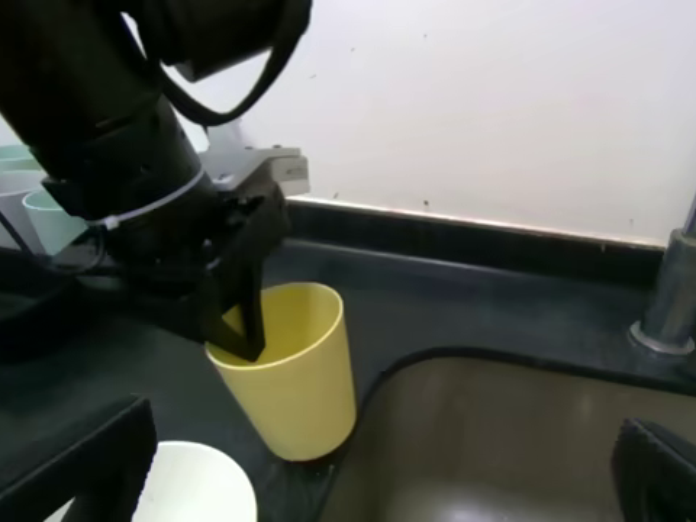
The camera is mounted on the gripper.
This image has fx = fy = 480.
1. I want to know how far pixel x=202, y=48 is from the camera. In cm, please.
18.9 cm.
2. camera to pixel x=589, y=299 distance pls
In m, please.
0.432 m.
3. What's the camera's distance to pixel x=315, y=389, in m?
0.248 m.
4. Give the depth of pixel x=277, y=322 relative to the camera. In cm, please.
28.3 cm.
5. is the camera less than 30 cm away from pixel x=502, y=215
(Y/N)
N.
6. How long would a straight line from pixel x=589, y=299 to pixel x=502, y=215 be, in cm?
11.7 cm.
